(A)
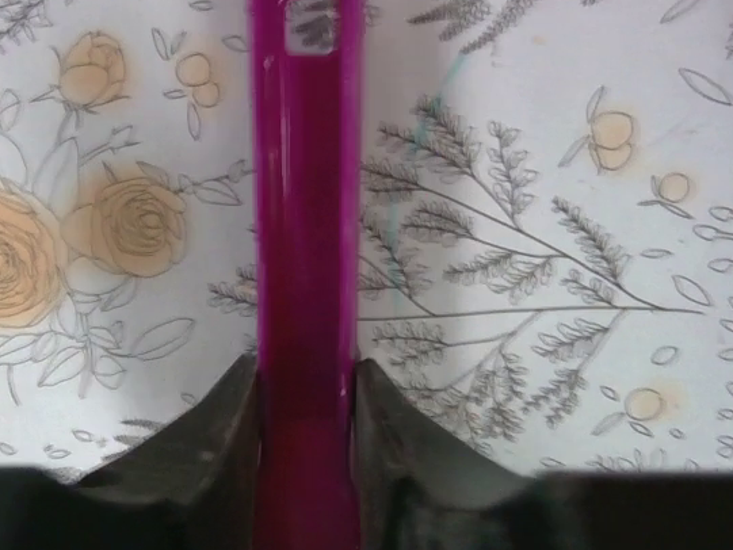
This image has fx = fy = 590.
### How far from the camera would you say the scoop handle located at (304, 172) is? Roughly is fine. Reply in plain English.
Approximately 130 mm.

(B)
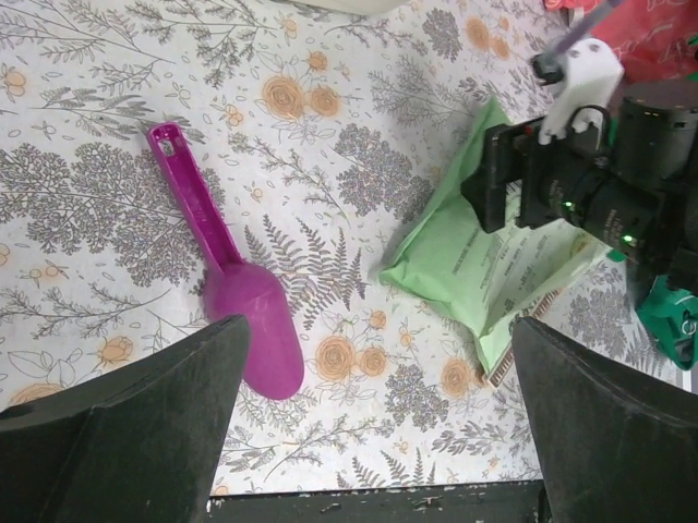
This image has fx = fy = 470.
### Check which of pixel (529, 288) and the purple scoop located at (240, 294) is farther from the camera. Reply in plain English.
Farther: pixel (529, 288)

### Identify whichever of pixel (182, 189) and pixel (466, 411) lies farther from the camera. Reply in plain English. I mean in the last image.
Pixel (466, 411) lies farther out.

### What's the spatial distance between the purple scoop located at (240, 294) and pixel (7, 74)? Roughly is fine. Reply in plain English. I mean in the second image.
Close to 209 mm.

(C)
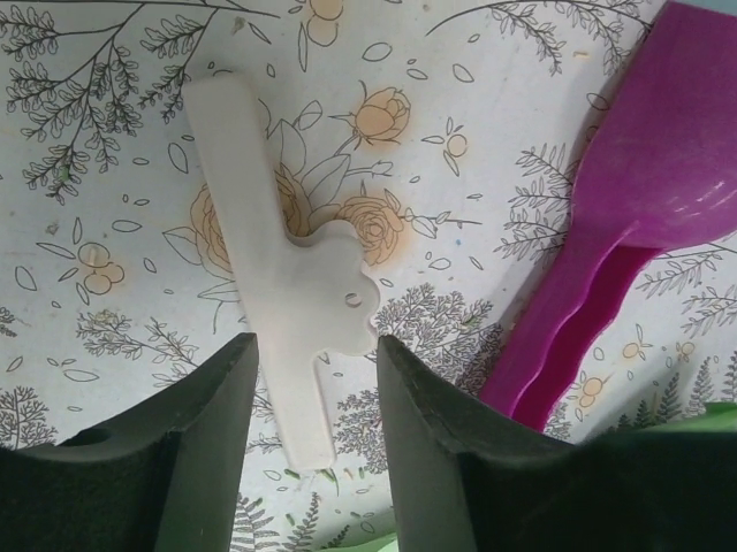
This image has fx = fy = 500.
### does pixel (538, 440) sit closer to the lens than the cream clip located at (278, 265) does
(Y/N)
Y

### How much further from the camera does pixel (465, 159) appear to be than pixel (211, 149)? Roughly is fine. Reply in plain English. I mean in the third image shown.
Close to 35 mm.

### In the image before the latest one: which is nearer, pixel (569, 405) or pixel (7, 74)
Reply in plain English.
The nearer one is pixel (569, 405).

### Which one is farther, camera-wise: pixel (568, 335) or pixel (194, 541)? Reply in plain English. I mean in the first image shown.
Probably pixel (568, 335).

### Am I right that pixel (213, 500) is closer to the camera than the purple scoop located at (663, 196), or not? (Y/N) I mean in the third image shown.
Y

